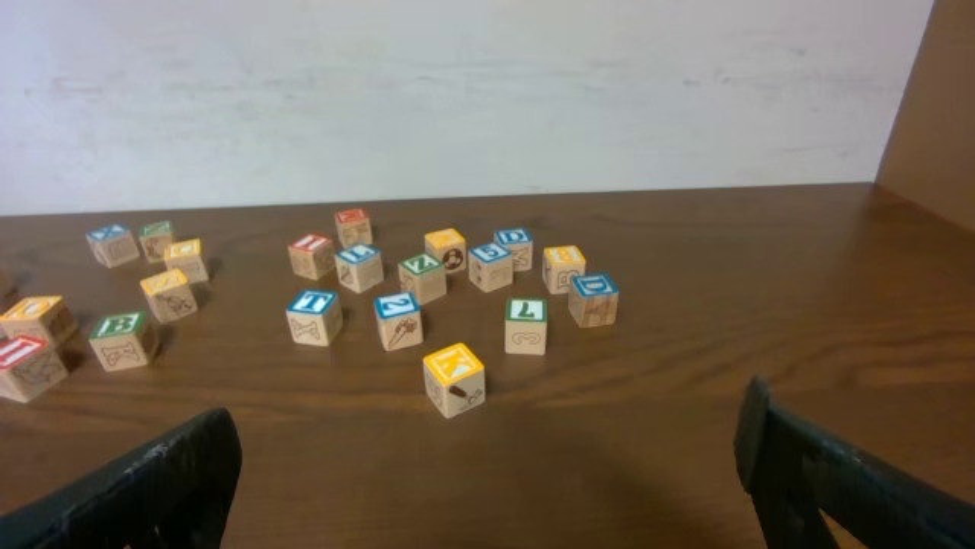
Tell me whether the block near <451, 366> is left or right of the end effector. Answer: left
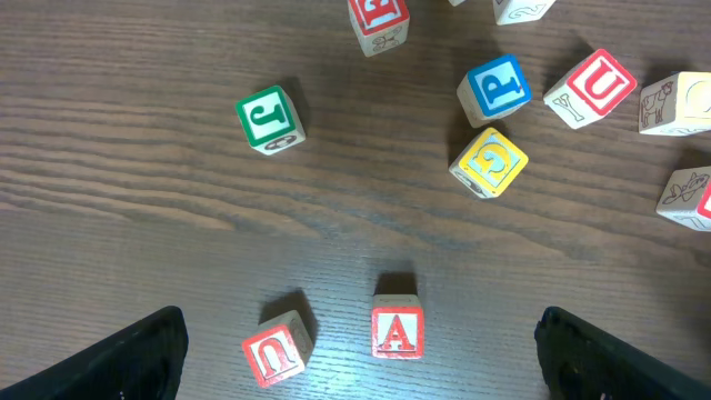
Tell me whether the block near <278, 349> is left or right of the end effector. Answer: left
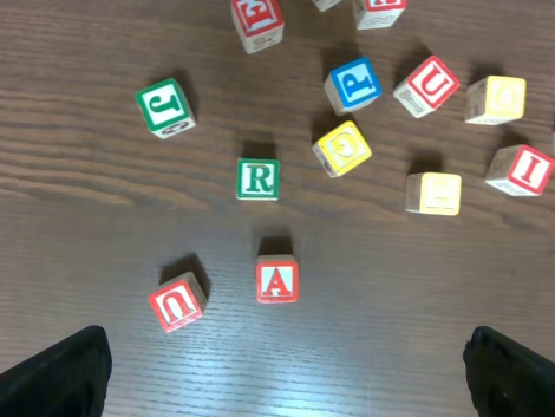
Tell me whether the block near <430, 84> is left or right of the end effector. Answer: right
